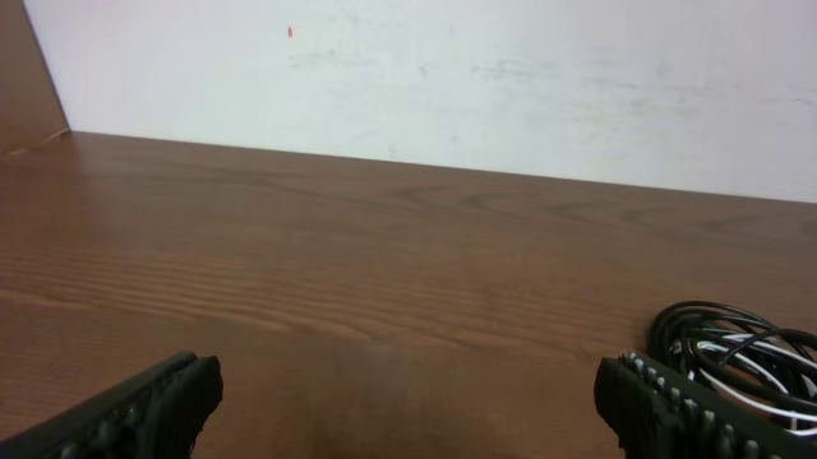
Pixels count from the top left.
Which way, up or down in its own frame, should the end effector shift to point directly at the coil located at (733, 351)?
down

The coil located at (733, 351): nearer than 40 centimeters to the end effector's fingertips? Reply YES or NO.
YES

